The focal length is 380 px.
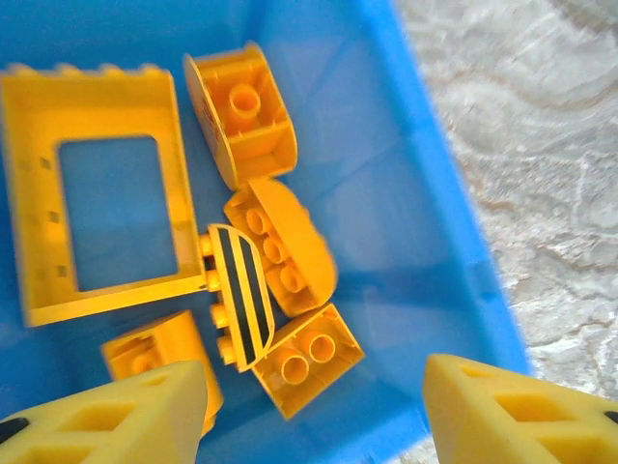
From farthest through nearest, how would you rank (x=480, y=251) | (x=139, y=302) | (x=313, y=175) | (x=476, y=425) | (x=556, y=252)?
(x=556, y=252)
(x=313, y=175)
(x=139, y=302)
(x=480, y=251)
(x=476, y=425)

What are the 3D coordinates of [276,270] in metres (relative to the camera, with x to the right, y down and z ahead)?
(-0.016, 0.017, 0.174)

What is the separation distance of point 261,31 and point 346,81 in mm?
69

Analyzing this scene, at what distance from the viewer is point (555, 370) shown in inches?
9.92

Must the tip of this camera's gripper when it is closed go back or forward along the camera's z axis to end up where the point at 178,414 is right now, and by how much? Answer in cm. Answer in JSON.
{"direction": "back", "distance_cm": 1.7}

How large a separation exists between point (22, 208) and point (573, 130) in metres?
0.35

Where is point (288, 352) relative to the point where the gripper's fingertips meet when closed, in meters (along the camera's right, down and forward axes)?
(-0.011, 0.019, 0.078)

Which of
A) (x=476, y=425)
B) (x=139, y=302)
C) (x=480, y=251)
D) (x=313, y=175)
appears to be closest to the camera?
(x=476, y=425)

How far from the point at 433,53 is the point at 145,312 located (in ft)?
0.79

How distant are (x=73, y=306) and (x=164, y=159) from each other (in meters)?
0.08

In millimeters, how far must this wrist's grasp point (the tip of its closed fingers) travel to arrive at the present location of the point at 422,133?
72

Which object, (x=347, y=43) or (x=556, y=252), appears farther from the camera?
(x=556, y=252)

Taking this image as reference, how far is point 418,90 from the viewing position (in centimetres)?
10.9

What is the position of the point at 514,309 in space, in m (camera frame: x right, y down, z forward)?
(0.135, 0.051, 0.248)

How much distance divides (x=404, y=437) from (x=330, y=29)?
159 mm

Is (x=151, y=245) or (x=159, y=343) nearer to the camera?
(x=159, y=343)

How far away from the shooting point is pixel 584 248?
275mm

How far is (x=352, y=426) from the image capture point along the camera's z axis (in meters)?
0.15

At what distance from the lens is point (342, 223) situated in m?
0.17

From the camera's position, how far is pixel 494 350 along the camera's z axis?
108 mm

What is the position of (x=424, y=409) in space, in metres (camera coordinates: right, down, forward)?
(0.047, 0.074, 0.156)

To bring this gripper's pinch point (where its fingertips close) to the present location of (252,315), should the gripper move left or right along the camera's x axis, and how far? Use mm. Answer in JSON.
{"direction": "left", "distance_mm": 26}

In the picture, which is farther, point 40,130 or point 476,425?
point 40,130

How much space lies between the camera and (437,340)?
5.17 inches

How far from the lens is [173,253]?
183 mm

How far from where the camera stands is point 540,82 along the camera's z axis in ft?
0.93

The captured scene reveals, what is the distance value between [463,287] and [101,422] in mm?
95
